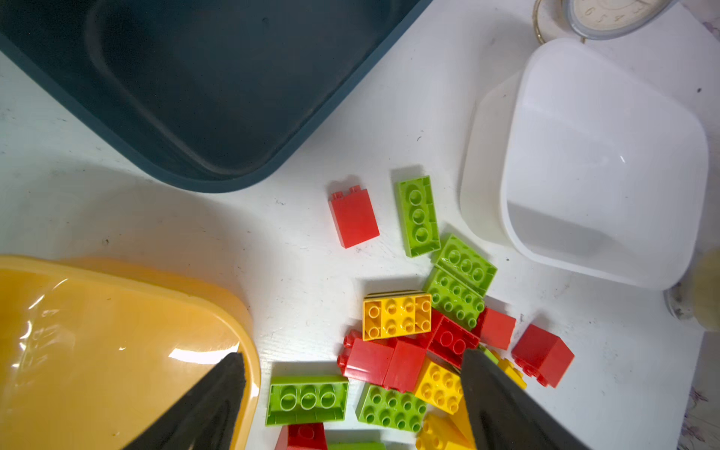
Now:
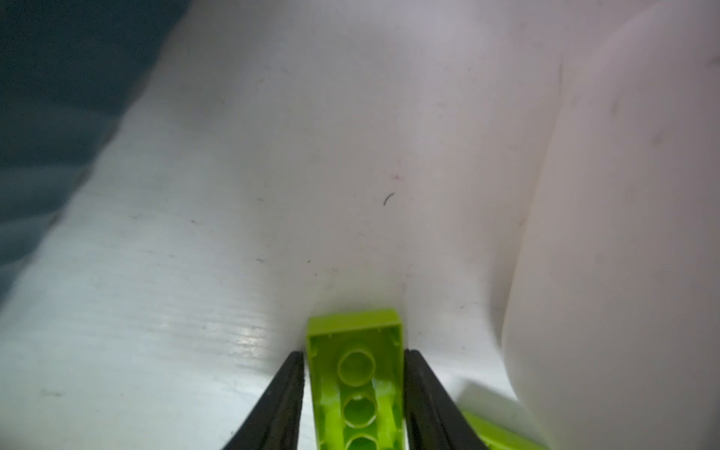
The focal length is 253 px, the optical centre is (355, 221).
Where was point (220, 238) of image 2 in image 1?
[359, 144]
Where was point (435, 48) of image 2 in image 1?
[437, 88]
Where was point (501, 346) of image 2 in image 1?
[460, 207]
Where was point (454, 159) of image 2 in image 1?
[442, 127]
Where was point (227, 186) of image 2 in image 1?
[364, 124]
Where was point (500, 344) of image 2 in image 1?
[459, 206]
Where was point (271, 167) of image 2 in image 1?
[380, 120]
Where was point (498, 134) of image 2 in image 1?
[457, 120]
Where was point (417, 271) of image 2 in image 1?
[429, 169]
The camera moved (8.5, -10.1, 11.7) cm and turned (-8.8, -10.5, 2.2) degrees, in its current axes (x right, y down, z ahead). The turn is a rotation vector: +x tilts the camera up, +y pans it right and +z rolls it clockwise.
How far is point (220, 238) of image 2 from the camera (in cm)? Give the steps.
Match in image 1: (359, 144)
Lens distortion: small
With the camera's turn undone = (359, 144) rotated by (8.8, 10.5, -2.2) degrees = (404, 96)
Shift in x = 404 - 220 = 184 px
Pixels from centre = 404 - 355 = 49 px
Depth = (focal length · move right - pixels from centre · move ahead) / shift = (253 · 8.5 - 49 · 11.7) / 184 = (2150.5 - 573.3) / 184 = 1577.2 / 184 = 8.6 cm
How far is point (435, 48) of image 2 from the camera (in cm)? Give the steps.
Match in image 1: (437, 88)
Lens distortion: small, but non-square pixels can throw off triangulation
Depth by eye ≈ 8.0 cm
